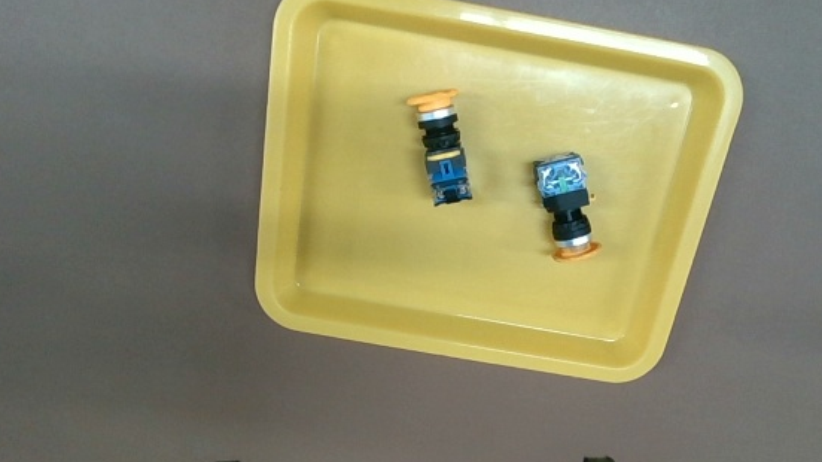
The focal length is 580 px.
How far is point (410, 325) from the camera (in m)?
0.474
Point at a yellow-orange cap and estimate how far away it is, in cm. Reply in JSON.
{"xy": [434, 100], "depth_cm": 39.8}
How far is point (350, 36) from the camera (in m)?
0.422
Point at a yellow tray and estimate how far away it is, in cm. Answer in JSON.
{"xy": [361, 263], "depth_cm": 47.8}
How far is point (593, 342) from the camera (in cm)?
49.0
